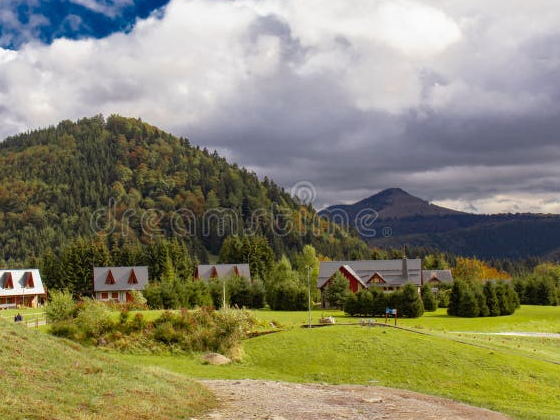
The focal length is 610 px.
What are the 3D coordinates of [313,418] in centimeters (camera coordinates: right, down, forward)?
(103, 651, 1912)

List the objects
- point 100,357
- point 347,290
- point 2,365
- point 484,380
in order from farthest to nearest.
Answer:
point 347,290 → point 484,380 → point 100,357 → point 2,365

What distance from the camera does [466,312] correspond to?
68.4 meters

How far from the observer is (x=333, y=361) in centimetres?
3277

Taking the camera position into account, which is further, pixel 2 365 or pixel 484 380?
pixel 484 380

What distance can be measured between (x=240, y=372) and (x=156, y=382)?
393 inches

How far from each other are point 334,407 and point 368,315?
4421 cm

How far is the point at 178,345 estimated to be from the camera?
120 feet

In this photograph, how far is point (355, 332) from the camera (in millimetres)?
38748

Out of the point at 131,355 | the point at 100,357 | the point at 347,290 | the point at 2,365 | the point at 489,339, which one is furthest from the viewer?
the point at 347,290

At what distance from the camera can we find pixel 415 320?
61.1 m

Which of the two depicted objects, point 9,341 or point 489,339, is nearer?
point 9,341

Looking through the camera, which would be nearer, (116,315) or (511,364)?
(511,364)

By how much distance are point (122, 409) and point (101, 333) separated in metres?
21.9

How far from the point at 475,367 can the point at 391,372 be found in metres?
4.14

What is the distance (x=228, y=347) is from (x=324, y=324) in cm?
1333

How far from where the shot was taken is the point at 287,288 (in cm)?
7656

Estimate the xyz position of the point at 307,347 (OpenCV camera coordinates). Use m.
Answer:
(1.57, 7.99, 35.54)

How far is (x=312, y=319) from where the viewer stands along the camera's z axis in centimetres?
5904

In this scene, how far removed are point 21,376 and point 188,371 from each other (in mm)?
13108

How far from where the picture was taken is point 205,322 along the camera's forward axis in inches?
1482

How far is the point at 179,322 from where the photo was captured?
124 feet

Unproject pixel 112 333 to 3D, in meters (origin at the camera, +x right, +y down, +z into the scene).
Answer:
(-10.46, 7.73, 37.49)
